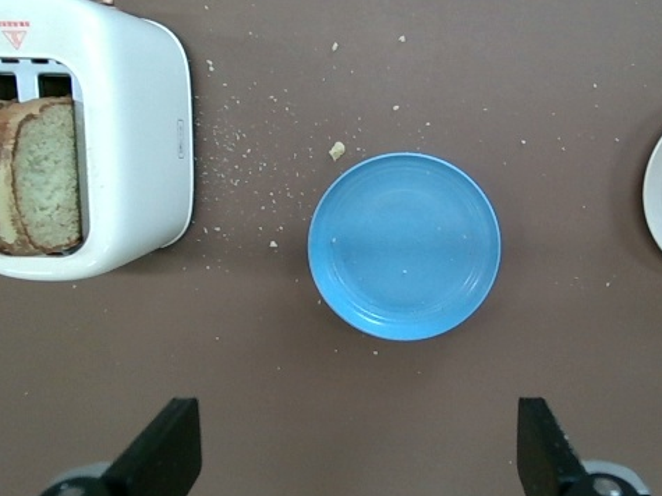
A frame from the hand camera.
(1) How far forward of the tool tip is the toaster, along the tool axis, in inches? Number only.
Solution: 9.6
(2) To aim at the bread slice @ (29, 137), must I shift up or down in what my camera sees?
Solution: up
(3) In the wrist cam view, is the toaster up or down from where the gripper points, and by how much, in inches? Number only. Positive means down.
Solution: -6.3
(4) Quick check: fingertips to the bread slice @ (29, 137), along the approach axis, how far, in inches? Number only.
Solution: 7.9
(5) lateral delta fingertips to the bread slice @ (29, 137)
Answer in inches. Number only. Use signs: + is left.
Solution: +9.2
